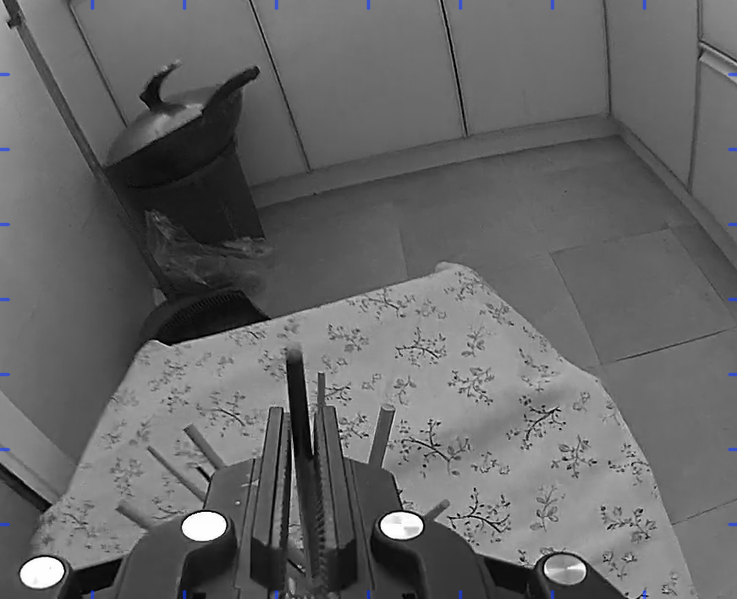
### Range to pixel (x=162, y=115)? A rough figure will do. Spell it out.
Ninety-one centimetres.

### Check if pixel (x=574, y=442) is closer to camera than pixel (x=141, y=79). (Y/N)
Y.

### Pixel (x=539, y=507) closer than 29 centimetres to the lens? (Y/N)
N.

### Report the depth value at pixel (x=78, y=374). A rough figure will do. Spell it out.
Eighty-one centimetres.

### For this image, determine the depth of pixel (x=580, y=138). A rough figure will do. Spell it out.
One hundred twenty-eight centimetres.

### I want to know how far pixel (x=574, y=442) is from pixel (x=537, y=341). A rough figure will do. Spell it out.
Fifteen centimetres.

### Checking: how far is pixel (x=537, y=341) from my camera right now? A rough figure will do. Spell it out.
Fifty-seven centimetres.

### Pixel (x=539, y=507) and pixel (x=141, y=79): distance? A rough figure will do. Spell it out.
One hundred seventeen centimetres.

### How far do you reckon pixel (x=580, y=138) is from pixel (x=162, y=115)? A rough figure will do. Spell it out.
One hundred four centimetres.

